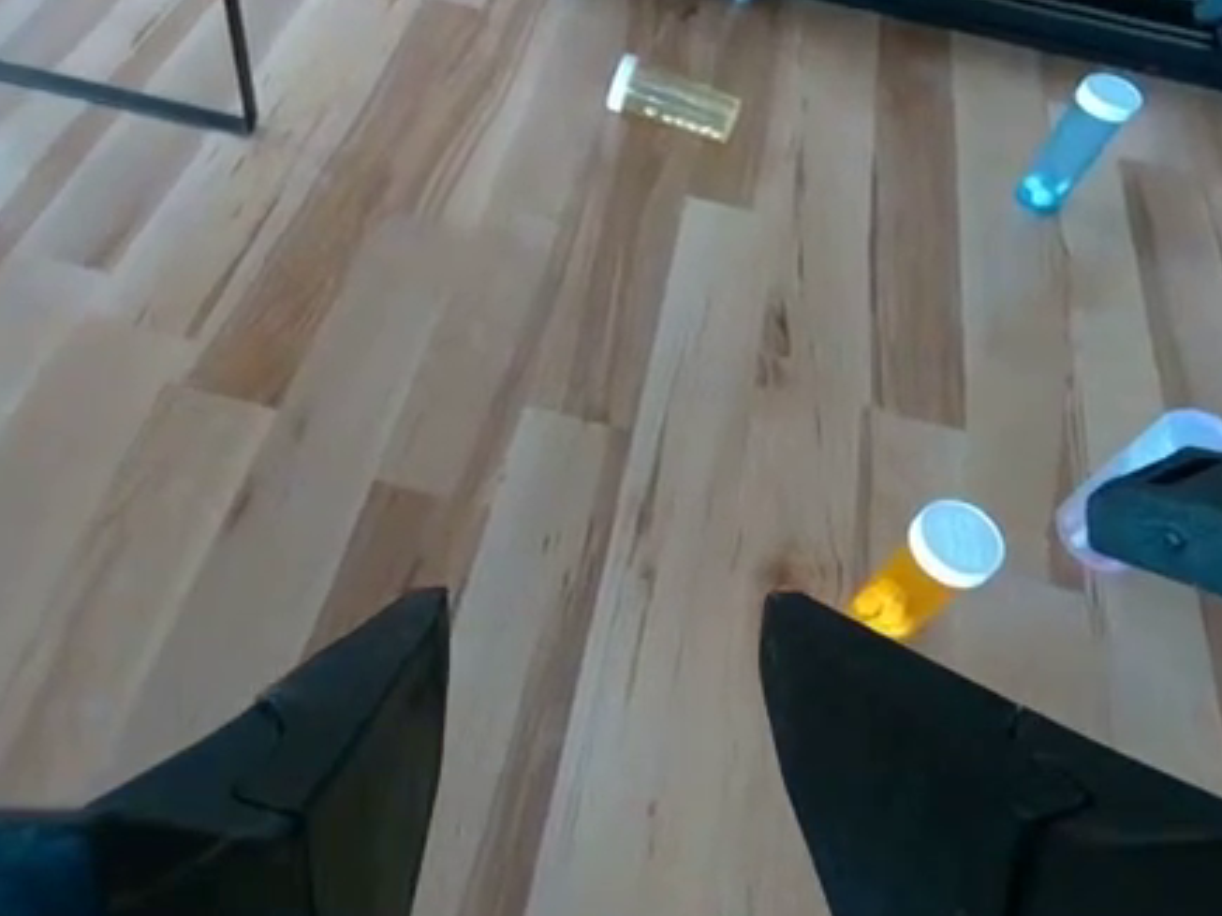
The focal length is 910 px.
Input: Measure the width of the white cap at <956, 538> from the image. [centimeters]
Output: 2.7 cm
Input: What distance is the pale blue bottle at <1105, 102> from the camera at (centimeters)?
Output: 40.0 cm
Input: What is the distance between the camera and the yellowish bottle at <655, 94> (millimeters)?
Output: 447 mm
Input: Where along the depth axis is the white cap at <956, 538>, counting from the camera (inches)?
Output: 10.6 in
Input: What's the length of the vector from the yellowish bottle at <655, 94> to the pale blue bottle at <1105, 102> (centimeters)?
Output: 20.1 cm
